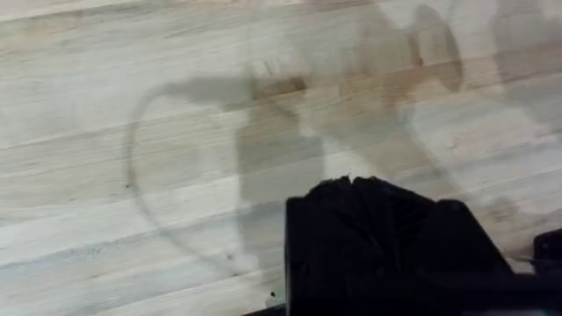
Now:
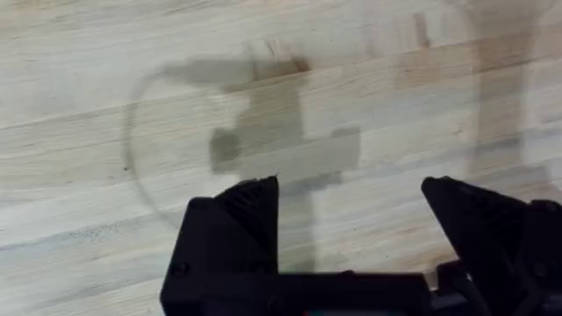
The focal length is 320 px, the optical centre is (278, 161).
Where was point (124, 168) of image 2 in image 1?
[126, 186]
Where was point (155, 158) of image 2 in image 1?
[157, 175]
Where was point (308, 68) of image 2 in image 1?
[306, 86]
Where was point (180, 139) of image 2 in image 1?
[181, 156]
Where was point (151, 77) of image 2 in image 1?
[153, 97]
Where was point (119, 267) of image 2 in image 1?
[120, 284]
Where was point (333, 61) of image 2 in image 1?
[329, 80]
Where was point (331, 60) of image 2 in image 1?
[328, 78]
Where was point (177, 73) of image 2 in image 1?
[179, 93]
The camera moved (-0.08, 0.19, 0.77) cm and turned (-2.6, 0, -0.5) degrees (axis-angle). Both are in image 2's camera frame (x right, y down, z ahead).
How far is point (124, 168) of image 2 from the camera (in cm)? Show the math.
Same point in image 1: (126, 186)
Lens distortion: small
With the camera's turn undone = (126, 186) rotated by (2.6, 0, 0.5) degrees = (126, 170)
Parallax in x = 126 - 124 = 2 px, too small to triangulate
Estimated depth ≈ 39.8 cm
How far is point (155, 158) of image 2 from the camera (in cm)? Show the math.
Same point in image 1: (157, 175)
Lens distortion: small
With the camera's turn undone = (157, 175) rotated by (2.6, 0, 0.5) degrees = (157, 159)
Parallax in x = 157 - 155 = 2 px, too small to triangulate
Estimated depth ≈ 40.1 cm
